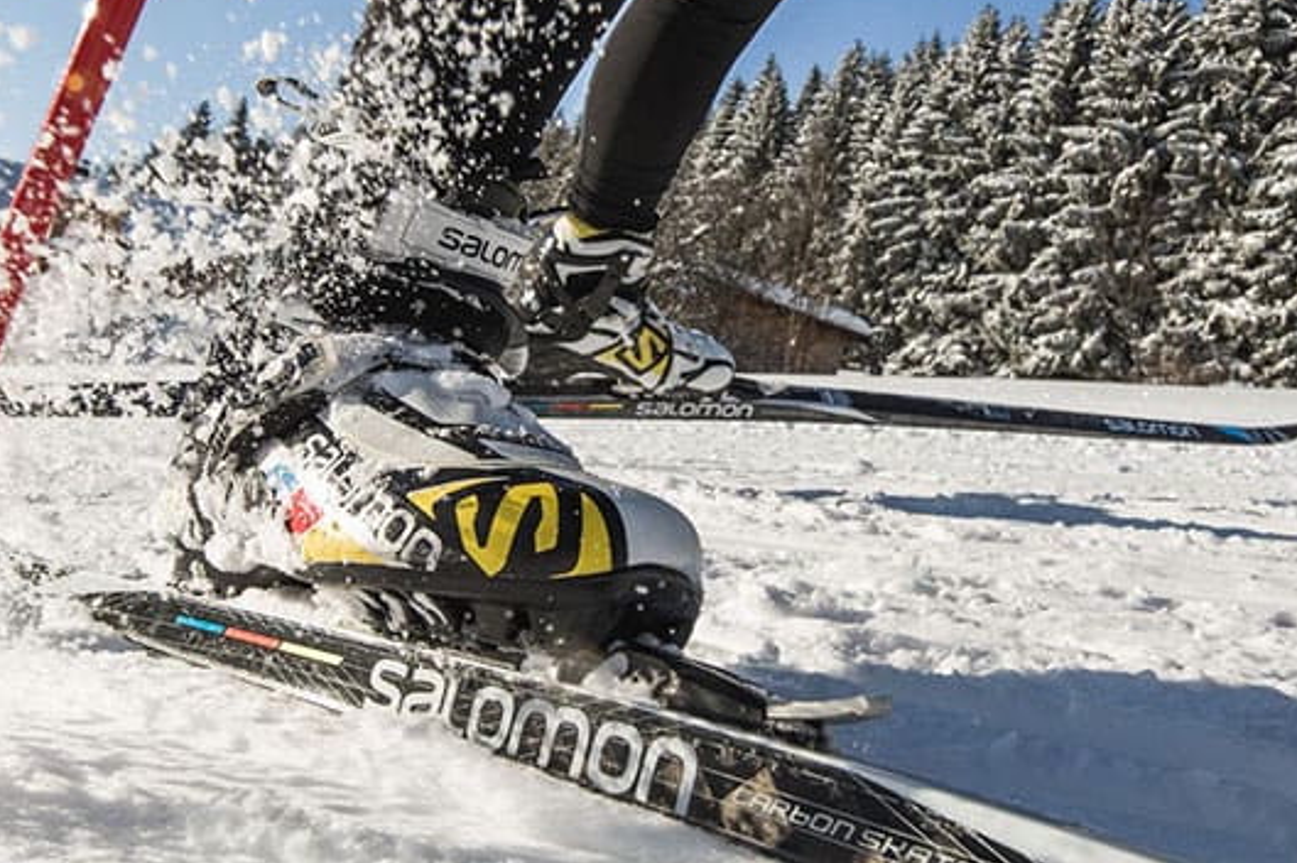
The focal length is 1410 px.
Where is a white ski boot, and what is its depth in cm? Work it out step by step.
Pixel: (606, 317)
Opposite edges: (525, 258), (714, 393)
Size in the image = √((714 − 525)² + (393 − 258)²) = 232 px
Actual size ≈ 21.7 cm
Depth = focal length × actual size ÷ size in the image = 1410 × 21.7 ÷ 232 = 131.9 cm
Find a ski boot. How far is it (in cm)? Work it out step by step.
Pixel: (422, 471)
Opposite edges: (221, 359), (692, 623)
Size in the image = √((692 − 221)² + (623 − 359)²) = 540 px
Actual size ≈ 29.5 cm
Depth = focal length × actual size ÷ size in the image = 1410 × 29.5 ÷ 540 = 77.0 cm
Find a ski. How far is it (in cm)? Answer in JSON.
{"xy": [597, 400], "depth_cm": 182.2}
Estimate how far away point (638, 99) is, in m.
1.146
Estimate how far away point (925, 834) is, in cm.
61.4
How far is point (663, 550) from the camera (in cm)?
74.6
